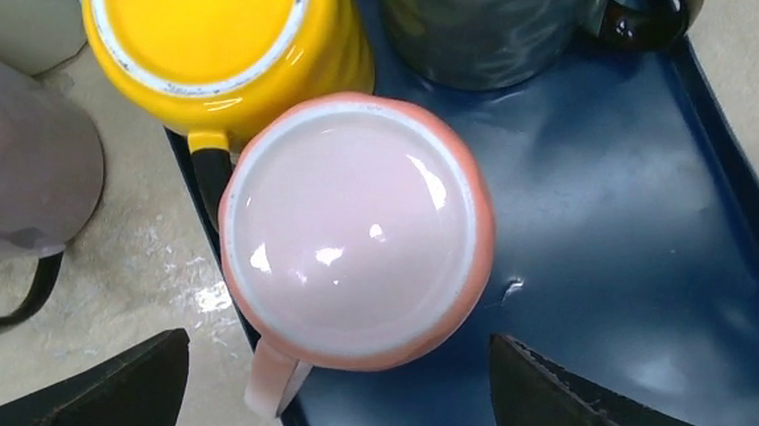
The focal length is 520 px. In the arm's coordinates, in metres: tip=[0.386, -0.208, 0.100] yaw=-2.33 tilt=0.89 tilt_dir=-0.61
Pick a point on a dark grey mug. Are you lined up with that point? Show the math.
Dark grey mug: at (481, 12)
Going straight down, the gripper lands at: (336, 344)
Offset right in the image ≈ 0.042 m
Offset up in the image ≈ 0.098 m
Image right, in the arm's axes = (cos(yaw), sin(yaw)) = (cos(-2.33), sin(-2.33)) = (-0.688, -0.725)
Image up, in the arm's axes = (-sin(yaw), cos(yaw)) = (0.725, -0.688)
Move = offset right × image right + offset up × image up = 0.042 × (-0.688, -0.725) + 0.098 × (0.725, -0.688) = (0.042, -0.098) m
Target = tip + move = (0.386, -0.208) + (0.042, -0.098) = (0.428, -0.306) m
Length of the move = √(0.042² + (-0.098)²) = 0.107 m
Lined up (within 0.02 m)? 0.107 ≥ 0.02, so no
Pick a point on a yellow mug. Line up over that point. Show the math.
Yellow mug: at (217, 34)
Going straight down, the gripper lands at: (336, 344)
Offset right in the image ≈ -0.035 m
Offset up in the image ≈ 0.091 m
Image right, in the arm's axes = (cos(yaw), sin(yaw)) = (cos(-2.33), sin(-2.33)) = (-0.688, -0.725)
Image up, in the arm's axes = (-sin(yaw), cos(yaw)) = (0.725, -0.688)
Move = offset right × image right + offset up × image up = -0.035 × (-0.688, -0.725) + 0.091 × (0.725, -0.688) = (0.090, -0.037) m
Target = tip + move = (0.386, -0.208) + (0.090, -0.037) = (0.476, -0.245) m
Length of the move = √(0.090² + (-0.037)²) = 0.097 m
Lined up before moving (within 0.02 m)? 0.097 ≥ 0.02, so no
